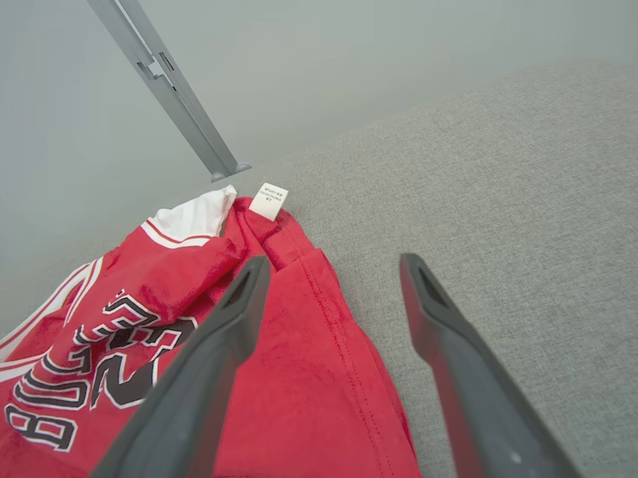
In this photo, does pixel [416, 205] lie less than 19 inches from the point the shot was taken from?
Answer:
Yes.
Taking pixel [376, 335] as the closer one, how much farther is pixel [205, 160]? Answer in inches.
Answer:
Just about 21.4 inches.
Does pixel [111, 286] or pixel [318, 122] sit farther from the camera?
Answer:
pixel [318, 122]
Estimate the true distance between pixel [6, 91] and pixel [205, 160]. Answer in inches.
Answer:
approx 15.6 inches
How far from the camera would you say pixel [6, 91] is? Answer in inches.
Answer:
Estimated at 24.5 inches.
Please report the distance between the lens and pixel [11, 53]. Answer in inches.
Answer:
Close to 22.8 inches.
